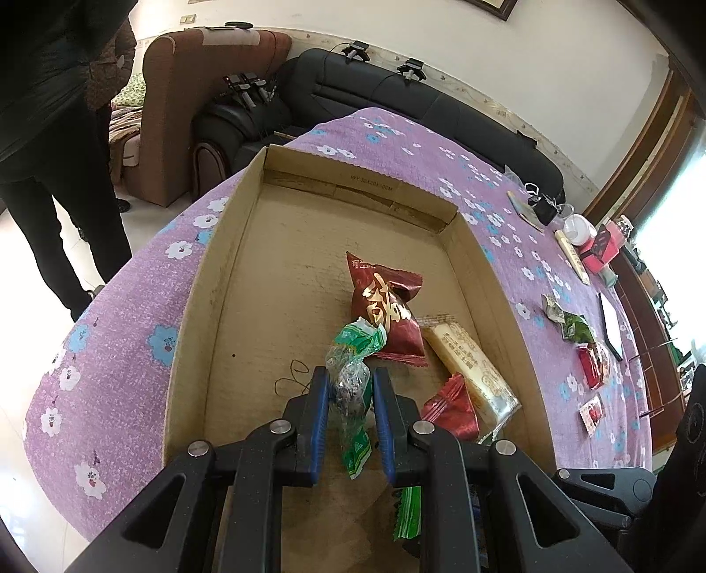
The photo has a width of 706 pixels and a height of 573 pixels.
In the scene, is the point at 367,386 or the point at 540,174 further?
the point at 540,174

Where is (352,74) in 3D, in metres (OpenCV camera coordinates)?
(0.021, -1.232, 1.066)

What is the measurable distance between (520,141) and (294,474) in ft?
6.02

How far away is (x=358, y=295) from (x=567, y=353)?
0.969 feet

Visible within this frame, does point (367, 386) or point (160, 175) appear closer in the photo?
point (367, 386)

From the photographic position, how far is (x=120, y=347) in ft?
0.36

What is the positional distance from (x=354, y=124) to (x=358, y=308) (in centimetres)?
41.2

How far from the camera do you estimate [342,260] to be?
19.7 centimetres

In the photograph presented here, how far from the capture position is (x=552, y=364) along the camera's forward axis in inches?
9.12

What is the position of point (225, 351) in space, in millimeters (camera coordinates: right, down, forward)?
(-63, 24, 127)

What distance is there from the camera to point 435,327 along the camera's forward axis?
17.5cm

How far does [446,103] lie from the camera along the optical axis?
1110mm

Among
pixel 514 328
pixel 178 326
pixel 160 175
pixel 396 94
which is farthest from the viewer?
pixel 396 94

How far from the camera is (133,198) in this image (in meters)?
1.06

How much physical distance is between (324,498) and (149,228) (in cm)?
138.1

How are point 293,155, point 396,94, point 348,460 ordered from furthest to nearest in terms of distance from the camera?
point 396,94
point 293,155
point 348,460

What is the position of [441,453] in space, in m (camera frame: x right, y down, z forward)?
(0.026, 0.042, 0.065)

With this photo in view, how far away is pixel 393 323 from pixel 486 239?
0.864 feet

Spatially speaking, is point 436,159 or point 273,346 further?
point 436,159

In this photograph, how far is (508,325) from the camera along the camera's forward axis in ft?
0.61

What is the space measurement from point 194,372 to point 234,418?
0.100 ft

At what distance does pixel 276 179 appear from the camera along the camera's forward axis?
0.21 m

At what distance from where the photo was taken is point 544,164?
3.847ft
